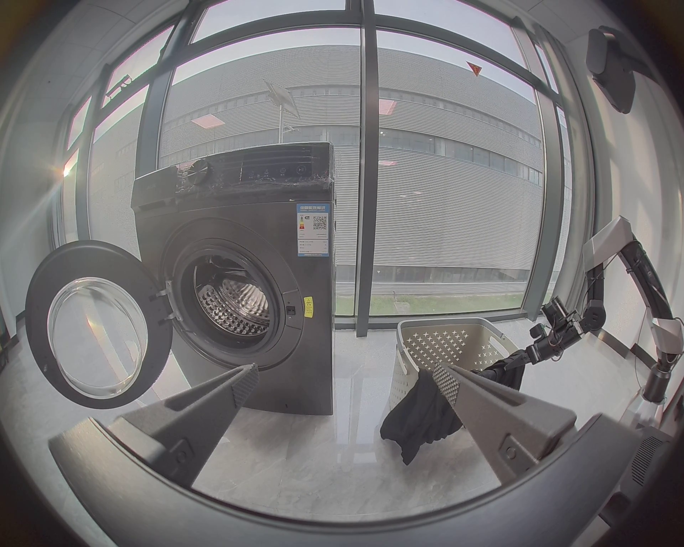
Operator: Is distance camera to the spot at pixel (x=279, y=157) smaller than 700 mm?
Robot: yes
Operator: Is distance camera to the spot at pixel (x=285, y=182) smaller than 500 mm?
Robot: yes
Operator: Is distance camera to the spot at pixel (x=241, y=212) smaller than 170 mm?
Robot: no
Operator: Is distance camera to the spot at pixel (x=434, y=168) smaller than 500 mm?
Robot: no
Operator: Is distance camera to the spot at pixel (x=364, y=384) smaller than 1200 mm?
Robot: yes
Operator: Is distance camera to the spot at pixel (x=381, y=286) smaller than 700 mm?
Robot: no
